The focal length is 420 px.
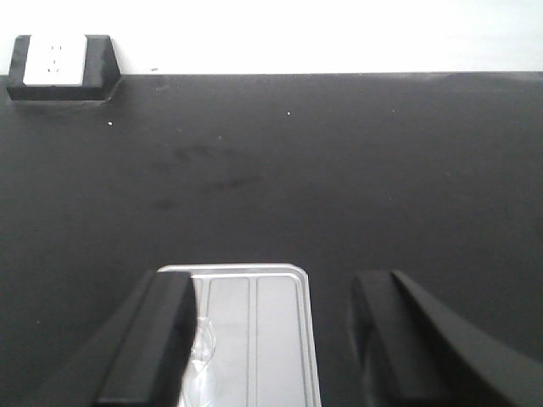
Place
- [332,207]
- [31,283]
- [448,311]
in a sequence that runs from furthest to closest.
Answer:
[332,207] > [31,283] > [448,311]

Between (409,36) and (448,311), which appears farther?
(409,36)

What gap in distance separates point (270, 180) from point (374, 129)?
0.19 metres

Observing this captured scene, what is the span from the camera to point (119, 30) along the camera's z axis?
683 mm

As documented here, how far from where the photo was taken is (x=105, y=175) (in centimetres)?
52.5

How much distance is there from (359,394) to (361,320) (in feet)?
0.88

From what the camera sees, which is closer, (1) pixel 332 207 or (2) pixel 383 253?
(2) pixel 383 253

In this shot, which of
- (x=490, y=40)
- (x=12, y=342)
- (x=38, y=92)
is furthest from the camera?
(x=490, y=40)

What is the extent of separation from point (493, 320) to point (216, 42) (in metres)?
0.56

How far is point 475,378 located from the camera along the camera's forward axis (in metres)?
0.07

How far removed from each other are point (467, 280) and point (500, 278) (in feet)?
0.11

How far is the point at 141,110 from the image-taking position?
0.64 meters

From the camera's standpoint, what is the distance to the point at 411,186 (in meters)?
0.51

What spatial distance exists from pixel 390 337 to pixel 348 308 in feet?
1.03

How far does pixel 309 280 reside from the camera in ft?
1.33

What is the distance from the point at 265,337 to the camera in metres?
0.36

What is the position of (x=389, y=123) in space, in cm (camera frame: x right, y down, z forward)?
(17.5, -9.7, 61.7)

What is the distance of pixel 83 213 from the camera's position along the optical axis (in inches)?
18.71

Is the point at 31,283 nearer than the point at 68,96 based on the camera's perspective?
Yes

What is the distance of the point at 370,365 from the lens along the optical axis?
0.300 ft

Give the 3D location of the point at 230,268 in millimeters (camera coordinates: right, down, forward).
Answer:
(-39, 77, 410)

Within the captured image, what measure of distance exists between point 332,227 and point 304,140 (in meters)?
0.17

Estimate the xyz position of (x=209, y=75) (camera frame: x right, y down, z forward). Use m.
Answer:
(-0.105, -0.199, 0.730)
